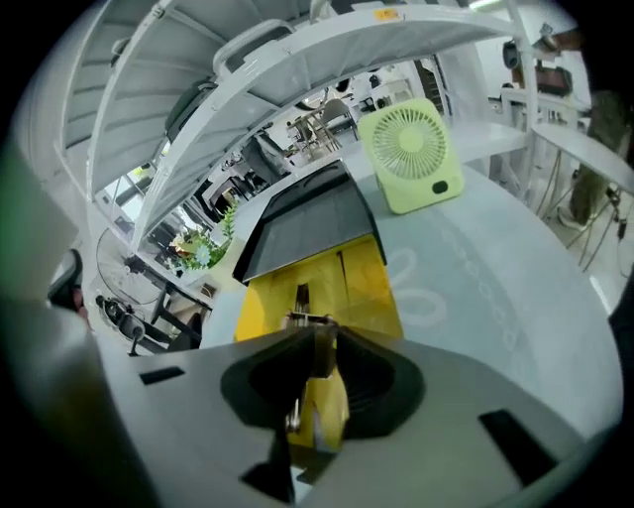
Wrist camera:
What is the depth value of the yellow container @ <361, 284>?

It's 18.1cm away.

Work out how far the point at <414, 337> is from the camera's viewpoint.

That's 11.9cm.

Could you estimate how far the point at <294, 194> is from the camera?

29.6cm or so.

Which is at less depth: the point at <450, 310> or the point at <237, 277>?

The point at <450, 310>, I think.

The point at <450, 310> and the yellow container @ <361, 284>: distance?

They're about 10.4cm apart.

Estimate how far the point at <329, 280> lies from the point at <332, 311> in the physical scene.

Approximately 4.5cm.

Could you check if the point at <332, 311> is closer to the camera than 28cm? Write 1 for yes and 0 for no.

1

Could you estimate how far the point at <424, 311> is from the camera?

12.8cm from the camera.

